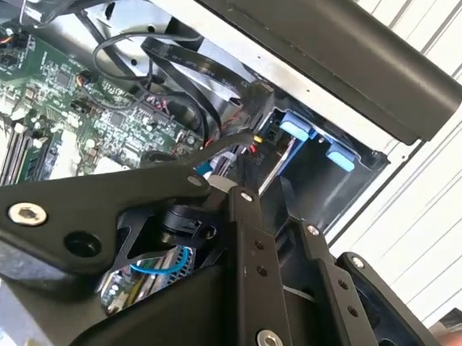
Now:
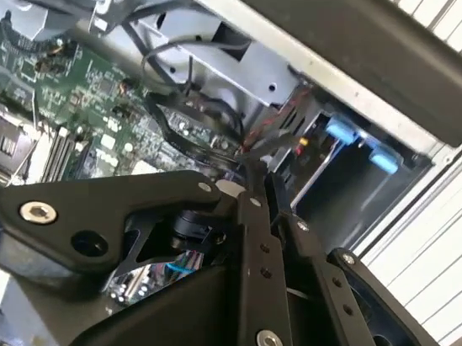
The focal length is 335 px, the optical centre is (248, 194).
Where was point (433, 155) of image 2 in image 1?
[388, 152]
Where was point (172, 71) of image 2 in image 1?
[134, 63]
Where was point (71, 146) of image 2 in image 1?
[29, 143]
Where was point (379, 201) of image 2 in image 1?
[339, 198]
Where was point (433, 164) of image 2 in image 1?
[389, 162]
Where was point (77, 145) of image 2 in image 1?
[35, 141]
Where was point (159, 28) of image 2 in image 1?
[108, 18]
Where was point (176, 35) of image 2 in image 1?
[128, 26]
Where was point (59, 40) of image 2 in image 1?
[8, 30]
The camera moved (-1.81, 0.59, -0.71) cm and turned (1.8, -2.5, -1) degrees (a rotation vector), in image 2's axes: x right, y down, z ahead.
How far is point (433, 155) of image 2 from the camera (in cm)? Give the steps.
In image 1: (388, 152)
Lens distortion: small
Corrected for the turn = (388, 152) rotated by (-1.8, 2.5, 1) degrees = (406, 165)
Shift in x = 406 - 433 = -27 px
Pixels from centre = 406 - 248 = 158 px
Depth = (focal length * move right - pixels from centre * move ahead) / shift = (335 * (-1.81) - 158 * (-0.71)) / (-27) = (-606.35 - (-112.18)) / (-27) = -494.17 / (-27) = 18.3 cm
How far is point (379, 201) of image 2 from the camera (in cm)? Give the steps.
In image 1: (339, 198)
Lens distortion: small
Corrected for the turn = (339, 198) rotated by (-1.8, 2.5, 1) degrees = (355, 210)
Shift in x = 355 - 379 = -24 px
Pixels from centre = 355 - 248 = 107 px
Depth = (focal length * move right - pixels from centre * move ahead) / shift = (335 * (-1.81) - 107 * (-0.71)) / (-24) = (-606.35 - (-75.97)) / (-24) = -530.38 / (-24) = 22.1 cm
